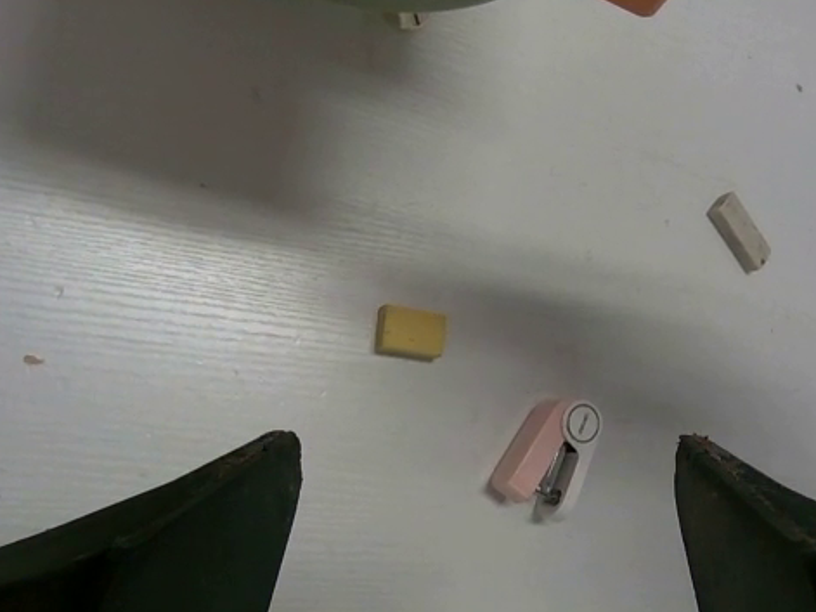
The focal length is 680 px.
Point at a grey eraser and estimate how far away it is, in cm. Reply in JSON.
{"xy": [740, 231], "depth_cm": 46.4}
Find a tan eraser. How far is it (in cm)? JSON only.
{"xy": [411, 332], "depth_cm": 33.9}
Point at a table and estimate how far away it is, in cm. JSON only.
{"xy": [227, 210], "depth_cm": 31.1}
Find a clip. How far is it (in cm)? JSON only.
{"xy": [548, 453], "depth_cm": 36.0}
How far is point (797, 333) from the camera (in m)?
0.502
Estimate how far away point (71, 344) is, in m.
0.277
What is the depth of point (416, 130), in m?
0.360
